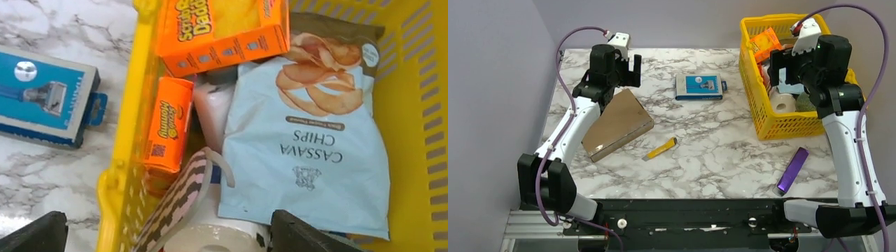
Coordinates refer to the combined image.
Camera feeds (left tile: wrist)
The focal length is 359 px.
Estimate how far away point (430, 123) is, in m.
0.366
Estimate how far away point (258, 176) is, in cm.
37.4
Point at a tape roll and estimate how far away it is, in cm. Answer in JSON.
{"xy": [214, 247], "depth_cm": 37.8}
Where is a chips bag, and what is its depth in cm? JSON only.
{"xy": [311, 146], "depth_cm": 37.8}
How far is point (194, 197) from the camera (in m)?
0.308
